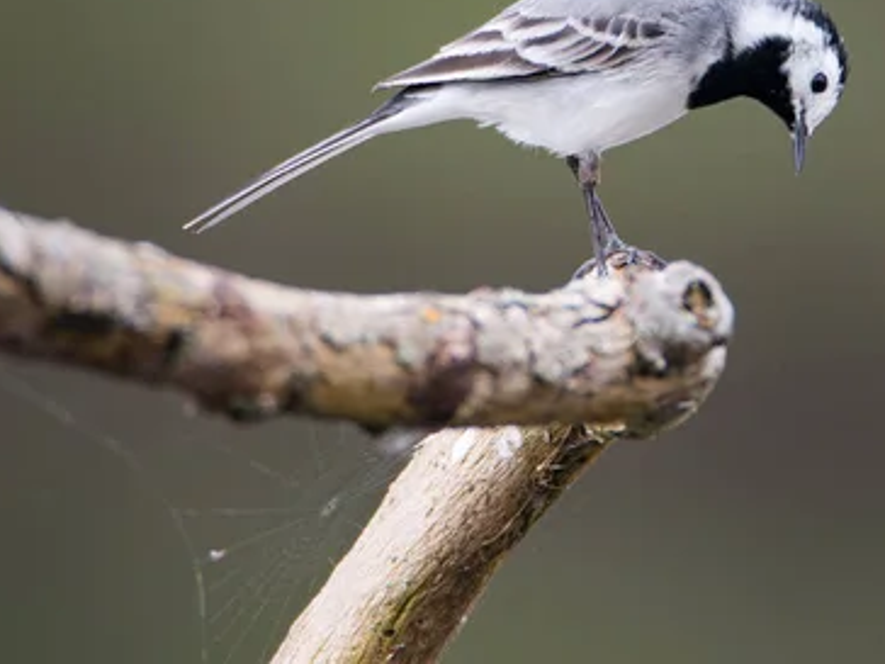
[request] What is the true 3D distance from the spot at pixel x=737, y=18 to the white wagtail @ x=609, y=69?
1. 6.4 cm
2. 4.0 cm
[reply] 2
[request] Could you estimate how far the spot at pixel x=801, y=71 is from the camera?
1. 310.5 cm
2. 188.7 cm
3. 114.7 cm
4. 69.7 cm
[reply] 4
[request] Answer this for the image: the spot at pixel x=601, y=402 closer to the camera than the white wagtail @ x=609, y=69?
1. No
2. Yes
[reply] 2
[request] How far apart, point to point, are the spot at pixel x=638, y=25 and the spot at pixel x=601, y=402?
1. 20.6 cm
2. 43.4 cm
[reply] 1
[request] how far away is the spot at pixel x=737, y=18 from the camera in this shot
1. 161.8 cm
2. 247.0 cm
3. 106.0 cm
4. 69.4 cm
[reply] 4
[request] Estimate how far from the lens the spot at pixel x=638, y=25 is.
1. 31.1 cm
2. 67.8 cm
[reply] 2
